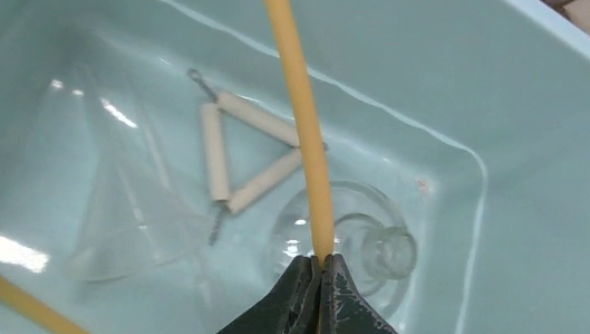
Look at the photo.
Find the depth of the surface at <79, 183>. Looks like 0.242 m.
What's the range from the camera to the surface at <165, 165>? Estimated at 0.259 m.
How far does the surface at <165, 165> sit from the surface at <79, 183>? It comes to 0.041 m.
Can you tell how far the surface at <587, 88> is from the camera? 0.204 m, roughly.
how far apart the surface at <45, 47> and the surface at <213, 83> It comes to 0.080 m.
